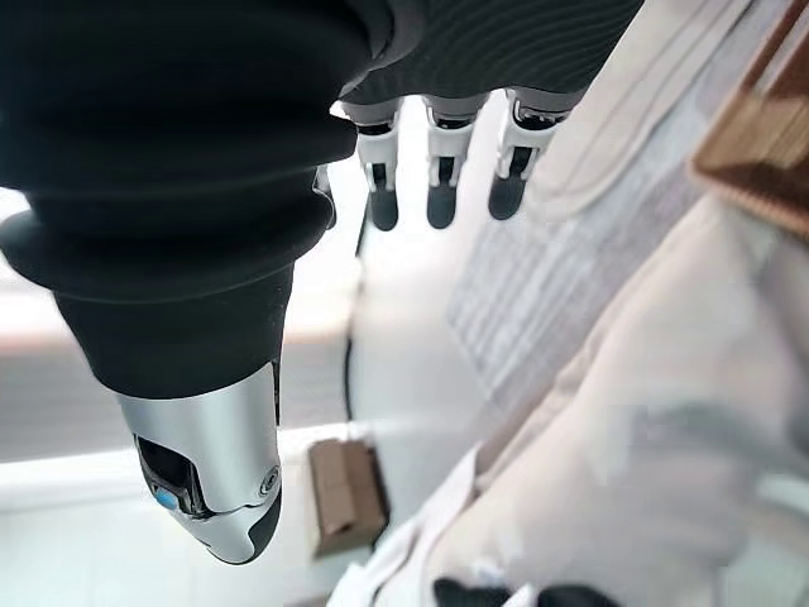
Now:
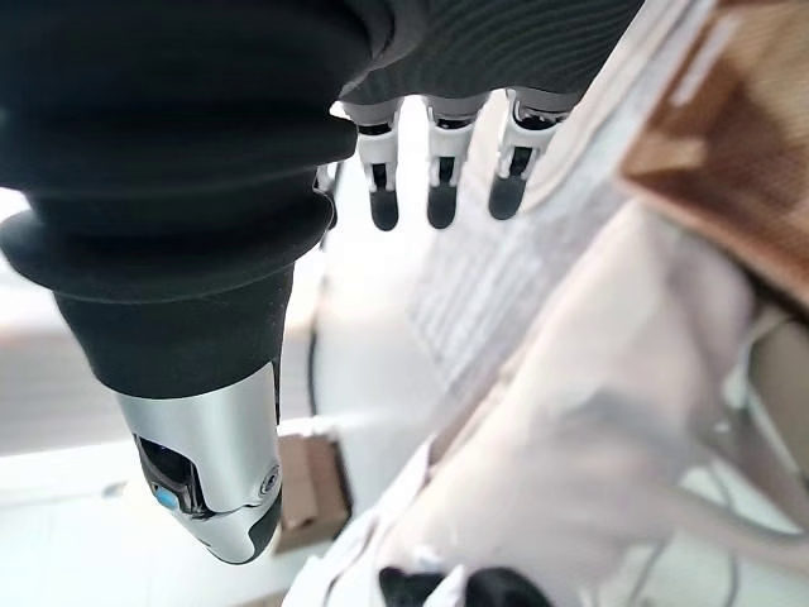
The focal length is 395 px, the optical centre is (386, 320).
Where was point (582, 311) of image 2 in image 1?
[657, 313]
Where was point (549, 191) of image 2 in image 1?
[602, 189]
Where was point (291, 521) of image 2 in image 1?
[329, 526]
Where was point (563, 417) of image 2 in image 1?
[642, 426]
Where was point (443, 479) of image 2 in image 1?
[499, 489]
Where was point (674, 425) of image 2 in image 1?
[771, 434]
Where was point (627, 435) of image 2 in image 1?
[718, 446]
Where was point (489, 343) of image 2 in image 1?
[536, 348]
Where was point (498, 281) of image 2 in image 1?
[546, 284]
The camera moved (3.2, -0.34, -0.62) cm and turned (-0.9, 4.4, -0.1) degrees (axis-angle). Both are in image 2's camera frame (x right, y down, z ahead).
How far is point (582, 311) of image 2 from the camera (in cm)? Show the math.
Same point in image 1: (657, 313)
Lens distortion: small
Corrected for the turn = (657, 313) rotated by (0.9, -4.4, 0.1) degrees = (615, 308)
Disparity in x = 615 - 582 = 33 px
Pixels from centre = 615 - 386 = 229 px
Depth = (focal length × move right - pixels from centre × move ahead) / disparity = (395 × 3.2 - 229 × (-0.62)) / 33 = (1264 - (-141.98)) / 33 = 1405.98 / 33 = 42.6 cm
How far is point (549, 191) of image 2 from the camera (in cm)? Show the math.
Same point in image 1: (602, 189)
Lens distortion: small
Corrected for the turn = (602, 189) rotated by (0.9, -4.4, 0.1) degrees = (565, 188)
Disparity in x = 565 - 549 = 16 px
Pixels from centre = 565 - 386 = 179 px
Depth = (focal length × move right - pixels from centre × move ahead) / disparity = (395 × 3.2 - 179 × (-0.62)) / 16 = (1264 - (-110.98)) / 16 = 1374.98 / 16 = 85.9 cm
